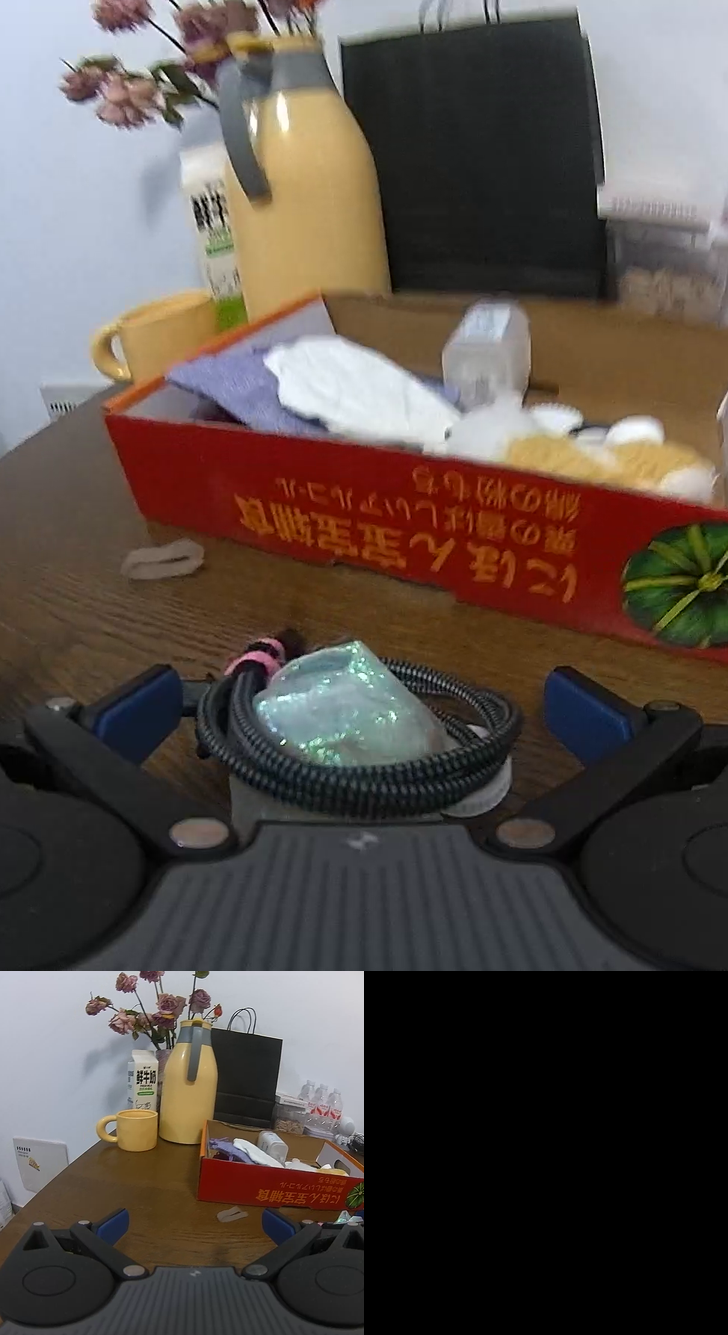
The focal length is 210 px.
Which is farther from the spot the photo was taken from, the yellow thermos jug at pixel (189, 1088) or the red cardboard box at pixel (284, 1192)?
the yellow thermos jug
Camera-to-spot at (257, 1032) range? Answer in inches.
approx. 24.0 in
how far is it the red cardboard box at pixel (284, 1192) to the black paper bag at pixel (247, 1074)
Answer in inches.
approx. 16.5 in
